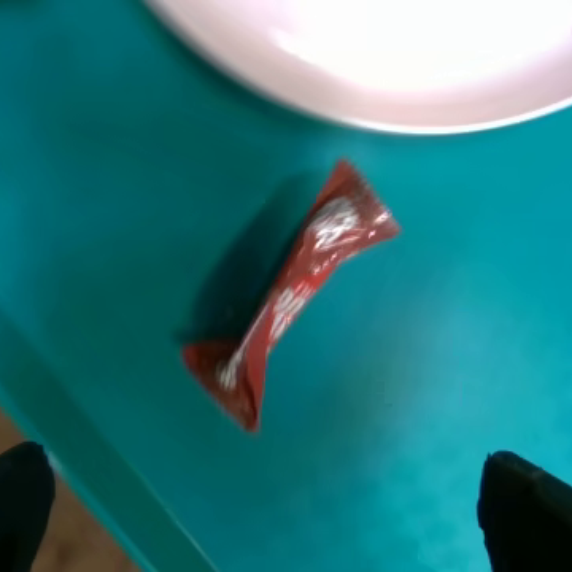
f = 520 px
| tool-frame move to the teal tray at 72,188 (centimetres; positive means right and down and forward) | [-6.0, -2.9, 8.8] |
